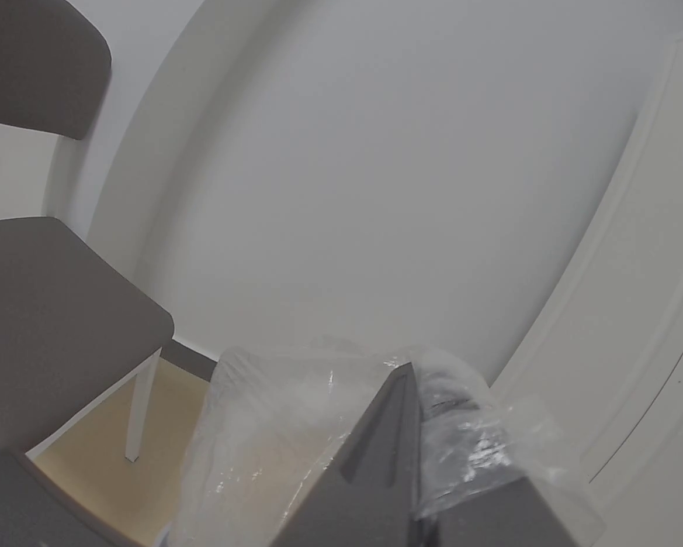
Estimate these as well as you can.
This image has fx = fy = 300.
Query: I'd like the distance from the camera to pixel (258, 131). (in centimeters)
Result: About 74.7 cm
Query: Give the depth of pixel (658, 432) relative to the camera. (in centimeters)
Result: About 32.0 cm
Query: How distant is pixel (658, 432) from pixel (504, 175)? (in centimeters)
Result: About 76.7 cm
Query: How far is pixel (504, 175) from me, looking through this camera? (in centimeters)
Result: About 78.4 cm
